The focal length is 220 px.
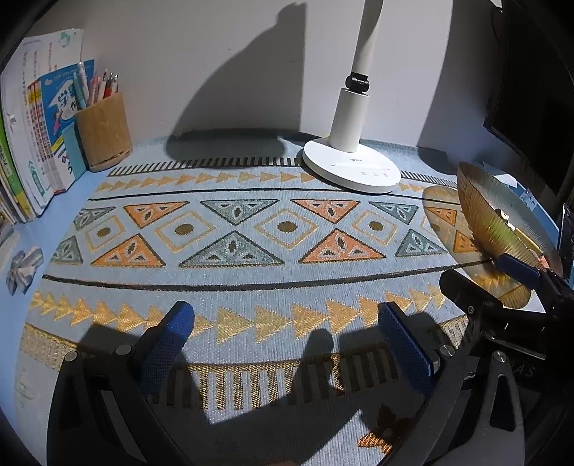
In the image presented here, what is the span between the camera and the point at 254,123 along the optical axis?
1.154ft

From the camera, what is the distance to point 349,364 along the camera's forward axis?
125 mm

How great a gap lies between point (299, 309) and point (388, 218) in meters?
0.163

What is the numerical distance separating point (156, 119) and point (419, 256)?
1.494 feet

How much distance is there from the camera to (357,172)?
0.277 metres

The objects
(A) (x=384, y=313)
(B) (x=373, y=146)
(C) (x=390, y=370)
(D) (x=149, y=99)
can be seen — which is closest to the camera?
(A) (x=384, y=313)

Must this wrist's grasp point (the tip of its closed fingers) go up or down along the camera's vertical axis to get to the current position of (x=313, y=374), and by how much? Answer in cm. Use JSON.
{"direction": "down", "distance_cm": 5.1}

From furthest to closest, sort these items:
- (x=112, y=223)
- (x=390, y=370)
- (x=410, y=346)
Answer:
(x=112, y=223)
(x=390, y=370)
(x=410, y=346)

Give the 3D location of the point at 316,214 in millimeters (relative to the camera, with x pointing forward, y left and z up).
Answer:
(230, -34, 25)

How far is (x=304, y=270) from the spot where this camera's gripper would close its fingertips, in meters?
0.050

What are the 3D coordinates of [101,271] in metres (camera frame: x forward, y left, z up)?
(0.147, 0.166, -0.029)

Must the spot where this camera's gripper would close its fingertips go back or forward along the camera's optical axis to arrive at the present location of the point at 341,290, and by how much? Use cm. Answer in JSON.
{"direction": "forward", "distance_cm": 3.6}

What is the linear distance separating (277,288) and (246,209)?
0.096 m

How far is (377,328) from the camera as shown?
0.145 meters

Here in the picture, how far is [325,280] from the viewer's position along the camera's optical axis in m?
0.172

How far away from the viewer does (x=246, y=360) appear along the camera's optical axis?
4.81 inches

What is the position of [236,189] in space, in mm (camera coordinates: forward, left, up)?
(247, 55, 58)

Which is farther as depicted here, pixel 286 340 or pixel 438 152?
pixel 438 152

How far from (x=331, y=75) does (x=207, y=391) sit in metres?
0.437

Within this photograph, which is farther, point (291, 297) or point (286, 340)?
point (291, 297)

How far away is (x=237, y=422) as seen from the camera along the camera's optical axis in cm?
9.3

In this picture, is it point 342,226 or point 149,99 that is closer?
point 342,226

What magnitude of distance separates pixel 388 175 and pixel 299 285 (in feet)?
0.744

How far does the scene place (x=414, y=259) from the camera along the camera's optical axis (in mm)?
198

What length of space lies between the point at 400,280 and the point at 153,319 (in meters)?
0.206

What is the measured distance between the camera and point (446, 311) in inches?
6.13

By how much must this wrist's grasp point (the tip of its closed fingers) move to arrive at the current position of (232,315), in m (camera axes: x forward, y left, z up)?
(0.012, 0.036, -0.018)
